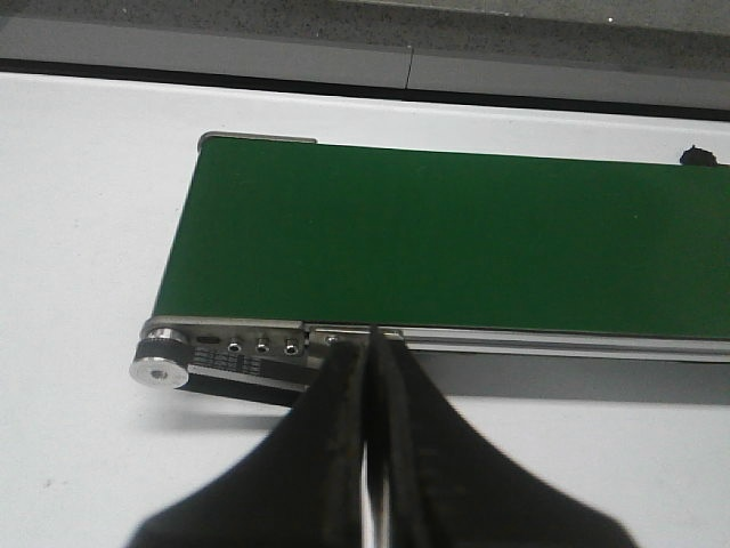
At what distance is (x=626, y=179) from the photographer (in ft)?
1.289

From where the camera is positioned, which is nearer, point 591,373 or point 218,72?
point 591,373

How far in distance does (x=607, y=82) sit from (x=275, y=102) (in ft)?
1.067

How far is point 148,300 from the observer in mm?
373

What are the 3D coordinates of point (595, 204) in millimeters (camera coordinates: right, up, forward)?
(152, 29, 373)

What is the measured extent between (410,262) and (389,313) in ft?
0.129

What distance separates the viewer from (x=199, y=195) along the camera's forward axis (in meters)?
0.347

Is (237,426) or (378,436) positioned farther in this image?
(237,426)

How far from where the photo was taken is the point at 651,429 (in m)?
0.343

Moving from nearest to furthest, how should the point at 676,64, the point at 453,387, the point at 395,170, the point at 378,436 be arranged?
1. the point at 378,436
2. the point at 453,387
3. the point at 395,170
4. the point at 676,64

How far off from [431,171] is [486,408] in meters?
0.157

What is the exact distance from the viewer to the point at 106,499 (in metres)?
0.290

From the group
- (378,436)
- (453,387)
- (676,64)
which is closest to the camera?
(378,436)

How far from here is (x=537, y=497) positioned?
0.065 m

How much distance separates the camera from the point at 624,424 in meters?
0.344

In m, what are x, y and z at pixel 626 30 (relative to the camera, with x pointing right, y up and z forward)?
(0.232, 0.194, 0.502)

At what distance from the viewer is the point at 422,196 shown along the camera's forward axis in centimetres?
36.4

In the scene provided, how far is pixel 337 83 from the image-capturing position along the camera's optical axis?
0.553 metres

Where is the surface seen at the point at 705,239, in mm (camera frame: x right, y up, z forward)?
(216, 6, 359)

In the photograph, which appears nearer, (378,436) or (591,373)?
(378,436)

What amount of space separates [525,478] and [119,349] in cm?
32.8

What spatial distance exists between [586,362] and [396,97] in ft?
1.043

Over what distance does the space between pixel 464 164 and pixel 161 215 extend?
22.9 centimetres
